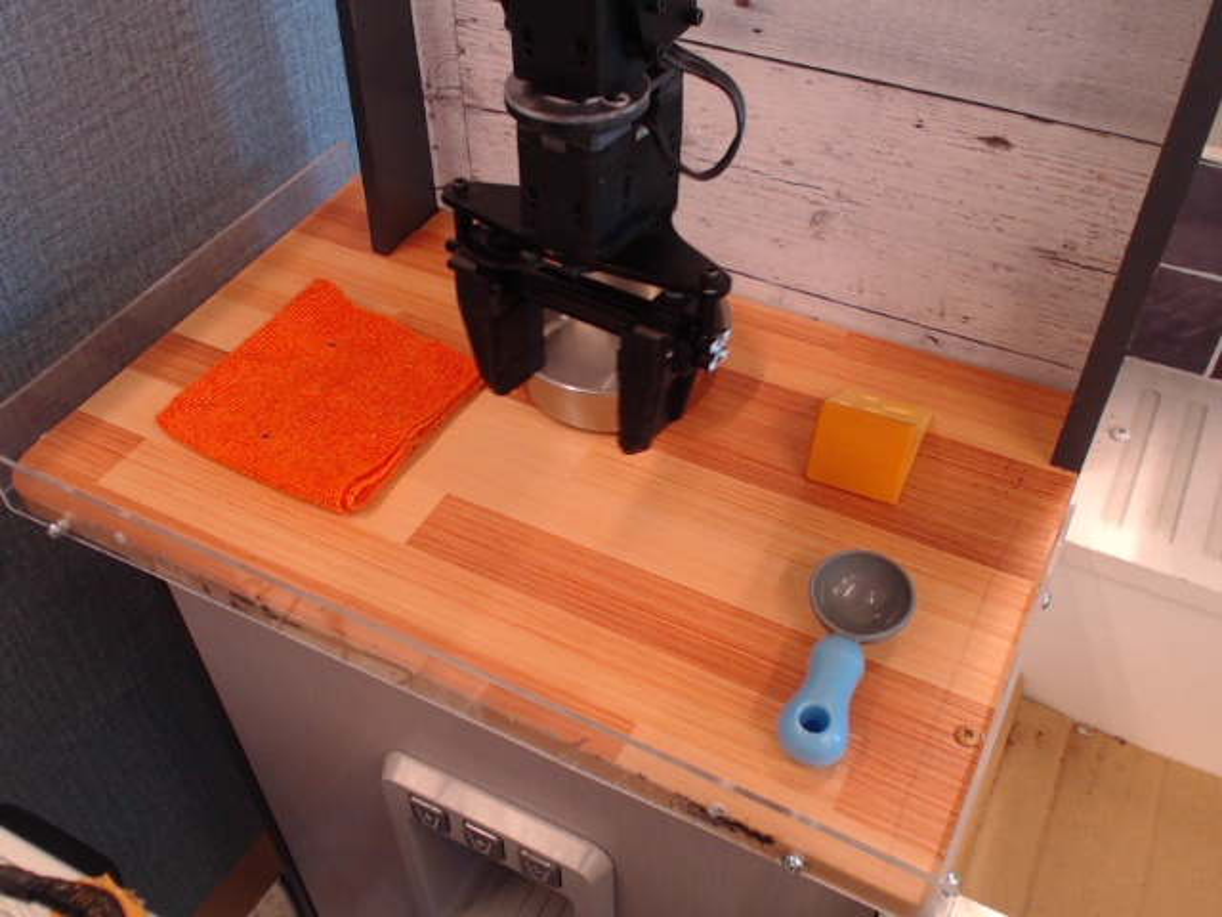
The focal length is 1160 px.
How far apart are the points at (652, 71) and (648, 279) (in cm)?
5.8
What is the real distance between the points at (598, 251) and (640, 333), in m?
0.026
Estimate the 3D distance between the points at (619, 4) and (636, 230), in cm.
7.0
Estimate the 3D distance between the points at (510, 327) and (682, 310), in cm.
7.2
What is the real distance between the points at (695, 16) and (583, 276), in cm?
8.3
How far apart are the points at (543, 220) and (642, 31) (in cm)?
6.4
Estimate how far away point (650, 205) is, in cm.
34.6
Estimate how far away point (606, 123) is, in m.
0.304
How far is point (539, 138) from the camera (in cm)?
31.9
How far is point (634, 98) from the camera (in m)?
0.309
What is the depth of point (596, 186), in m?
0.319
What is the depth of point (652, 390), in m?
0.344
